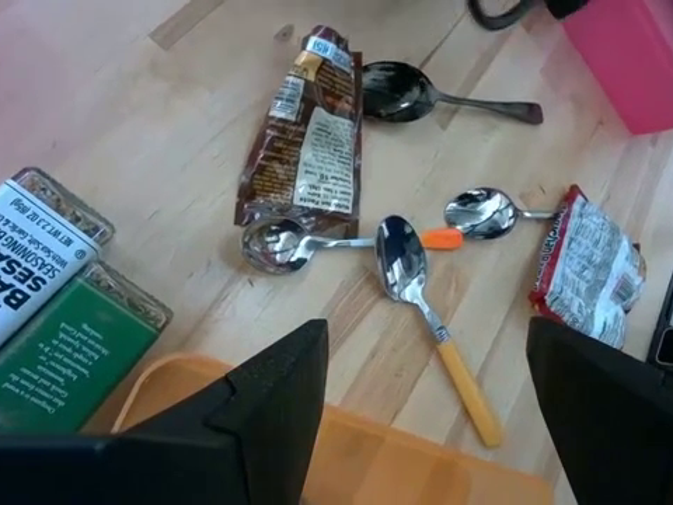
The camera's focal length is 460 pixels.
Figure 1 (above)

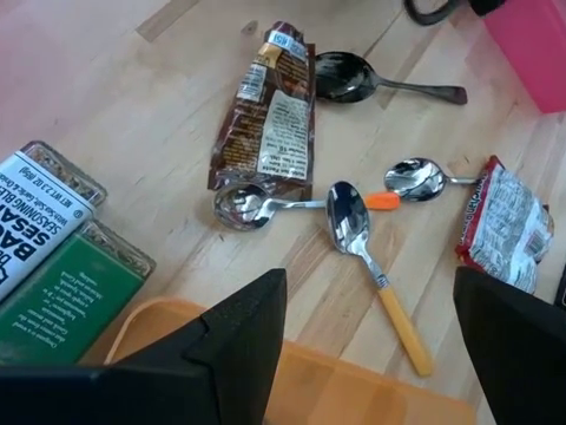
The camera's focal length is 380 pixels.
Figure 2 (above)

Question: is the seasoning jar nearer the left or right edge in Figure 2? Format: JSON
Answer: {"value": "left"}

